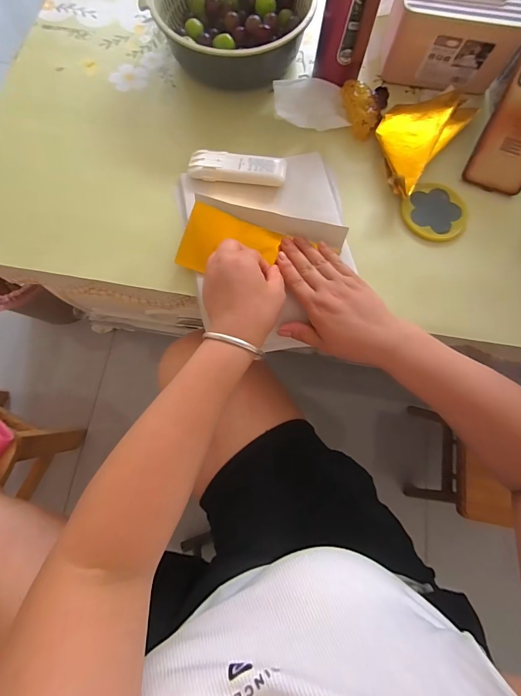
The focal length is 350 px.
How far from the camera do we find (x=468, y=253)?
1.359 feet

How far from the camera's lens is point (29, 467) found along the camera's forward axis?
72.6 cm

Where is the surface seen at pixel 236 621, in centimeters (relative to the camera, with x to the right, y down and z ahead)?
(-1.9, 20.9, 32.0)

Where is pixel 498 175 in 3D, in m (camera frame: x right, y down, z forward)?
(0.314, -0.232, 0.431)

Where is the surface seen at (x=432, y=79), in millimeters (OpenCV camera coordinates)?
(249, -391, 448)

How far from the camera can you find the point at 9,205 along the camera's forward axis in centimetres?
43.9

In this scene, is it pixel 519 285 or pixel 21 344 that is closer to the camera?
pixel 519 285

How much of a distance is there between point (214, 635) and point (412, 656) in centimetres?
14.5

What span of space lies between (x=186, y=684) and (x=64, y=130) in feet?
2.003

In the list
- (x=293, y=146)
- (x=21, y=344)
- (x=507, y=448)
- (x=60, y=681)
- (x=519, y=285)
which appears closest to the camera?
(x=60, y=681)

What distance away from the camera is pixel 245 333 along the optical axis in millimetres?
335

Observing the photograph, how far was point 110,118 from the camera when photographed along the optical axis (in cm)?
45.9

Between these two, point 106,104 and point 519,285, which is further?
point 106,104

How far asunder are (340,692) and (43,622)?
0.188 metres

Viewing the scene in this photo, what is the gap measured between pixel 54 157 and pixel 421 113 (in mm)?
511

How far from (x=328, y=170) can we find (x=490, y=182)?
0.708ft

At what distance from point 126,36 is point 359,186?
0.449 meters

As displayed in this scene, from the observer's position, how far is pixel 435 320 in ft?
1.380

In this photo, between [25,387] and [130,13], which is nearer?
[130,13]

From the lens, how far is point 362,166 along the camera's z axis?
1.455ft

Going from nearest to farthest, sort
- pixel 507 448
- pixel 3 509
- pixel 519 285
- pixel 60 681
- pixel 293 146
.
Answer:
pixel 60 681
pixel 507 448
pixel 519 285
pixel 293 146
pixel 3 509

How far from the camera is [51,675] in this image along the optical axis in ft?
0.775

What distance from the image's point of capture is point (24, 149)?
1.452 feet
